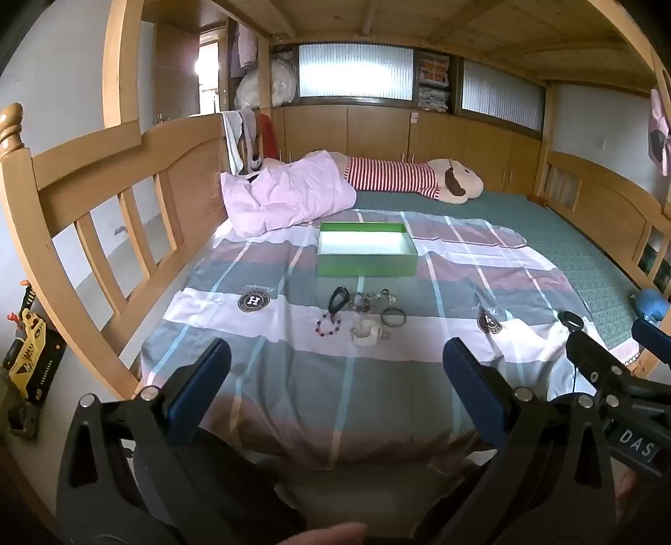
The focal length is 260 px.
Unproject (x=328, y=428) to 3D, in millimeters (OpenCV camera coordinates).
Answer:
(-12, 268, 365)

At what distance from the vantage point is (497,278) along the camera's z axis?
0.693 m

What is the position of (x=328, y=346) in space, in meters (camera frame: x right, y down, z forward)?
(-0.016, 0.163, 0.508)

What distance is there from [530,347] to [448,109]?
1683mm

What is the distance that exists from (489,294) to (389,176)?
35.64 inches

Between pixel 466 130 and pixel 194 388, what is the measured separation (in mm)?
1791

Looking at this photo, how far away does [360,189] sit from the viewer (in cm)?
134.7

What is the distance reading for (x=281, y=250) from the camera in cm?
81.4

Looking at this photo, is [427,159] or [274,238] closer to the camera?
[274,238]

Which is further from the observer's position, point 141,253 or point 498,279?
point 498,279

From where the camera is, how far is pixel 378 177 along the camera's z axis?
1.321m

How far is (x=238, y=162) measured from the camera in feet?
3.178

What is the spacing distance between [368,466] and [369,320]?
0.308 m

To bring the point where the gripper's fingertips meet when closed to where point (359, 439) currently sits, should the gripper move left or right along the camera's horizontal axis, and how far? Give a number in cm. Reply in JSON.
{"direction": "right", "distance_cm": 3.9}

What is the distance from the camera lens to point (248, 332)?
528mm

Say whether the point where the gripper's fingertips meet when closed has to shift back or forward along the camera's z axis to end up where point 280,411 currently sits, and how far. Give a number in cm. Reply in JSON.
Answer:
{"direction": "forward", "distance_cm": 25.0}

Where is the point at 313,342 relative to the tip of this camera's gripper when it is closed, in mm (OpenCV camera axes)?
(-45, 123, 384)

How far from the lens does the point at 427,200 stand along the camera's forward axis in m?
1.243

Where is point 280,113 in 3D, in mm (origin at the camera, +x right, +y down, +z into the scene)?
(-337, -928, 1347)

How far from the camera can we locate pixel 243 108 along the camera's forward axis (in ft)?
4.192

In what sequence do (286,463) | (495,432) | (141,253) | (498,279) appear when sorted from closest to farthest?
(495,432), (286,463), (141,253), (498,279)

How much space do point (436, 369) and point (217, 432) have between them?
16.81 inches

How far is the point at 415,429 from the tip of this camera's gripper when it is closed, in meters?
0.356

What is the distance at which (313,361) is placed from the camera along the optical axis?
0.475 metres

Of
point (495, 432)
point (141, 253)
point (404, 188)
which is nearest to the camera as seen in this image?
point (495, 432)

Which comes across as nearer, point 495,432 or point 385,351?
point 495,432

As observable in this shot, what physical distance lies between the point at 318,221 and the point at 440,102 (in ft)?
4.425
